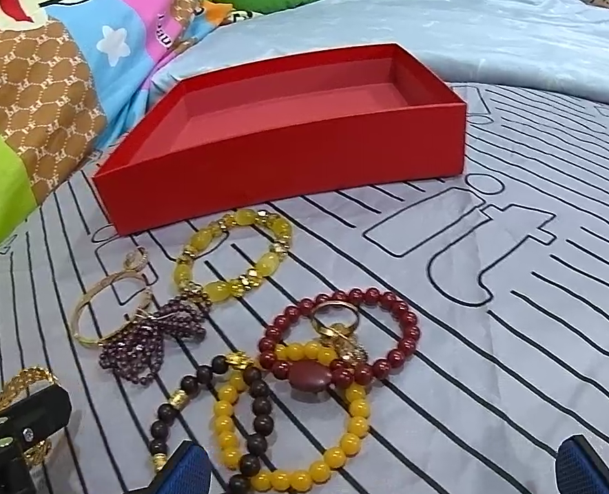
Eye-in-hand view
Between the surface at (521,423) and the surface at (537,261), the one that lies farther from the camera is the surface at (537,261).
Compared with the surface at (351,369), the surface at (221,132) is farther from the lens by 24.7 centimeters.
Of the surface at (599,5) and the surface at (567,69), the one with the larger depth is the surface at (599,5).
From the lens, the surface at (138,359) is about 18.8 centimeters away.
